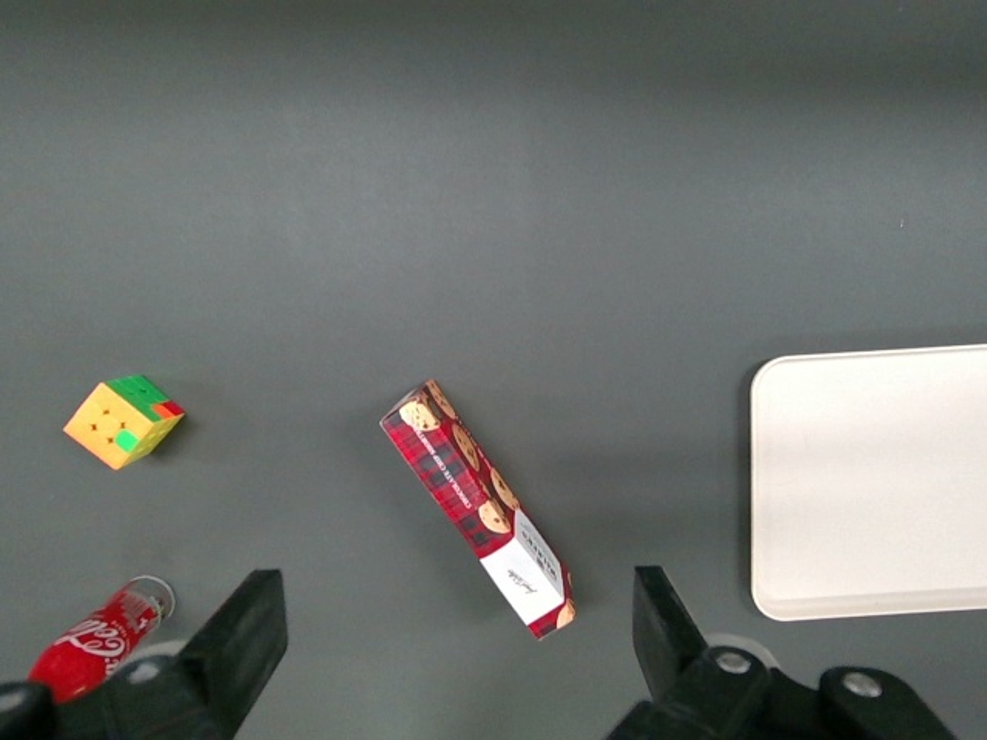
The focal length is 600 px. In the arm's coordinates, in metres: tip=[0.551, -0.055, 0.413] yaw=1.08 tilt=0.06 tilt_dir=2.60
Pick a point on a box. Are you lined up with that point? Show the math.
Box: at (423, 424)
Where the gripper would land: (482, 386)
Error right in the image: about -0.047 m
Error up in the image: about -0.021 m
Image right, in the arm's axes = (cos(yaw), sin(yaw)) = (cos(1.08), sin(1.08)) = (0.471, 0.882)
Image up, in the arm's axes = (-sin(yaw), cos(yaw)) = (-0.882, 0.471)
Move = error right * image right + error up * image up = -0.047 * (0.471, 0.882) + (-0.021) * (-0.882, 0.471) = (-0.004, -0.051) m
New position = tip + move = (0.551, -0.055) + (-0.004, -0.051) = (0.547, -0.106) m
Length of the move = sqrt((-0.004)^2 + (-0.051)^2) = 0.051 m
Lined up (within 0.02 m)? 0.051 >= 0.02, so no
